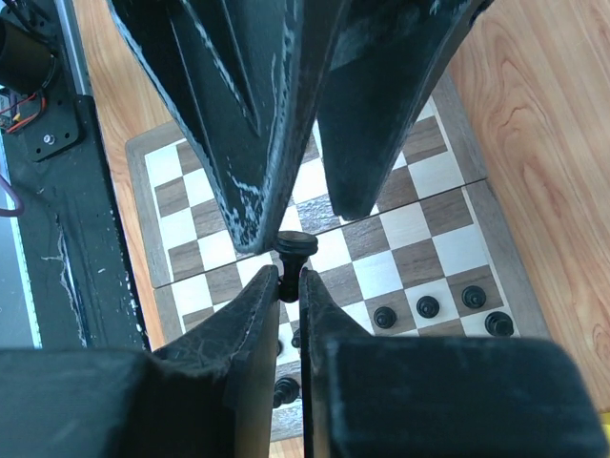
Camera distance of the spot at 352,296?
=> About 31.0 cm.
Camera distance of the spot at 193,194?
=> About 35.8 cm.
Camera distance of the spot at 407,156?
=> About 30.8 cm.
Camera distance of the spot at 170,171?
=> About 36.8 cm.
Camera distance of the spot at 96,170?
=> About 42.0 cm.
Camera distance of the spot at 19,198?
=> About 44.2 cm.
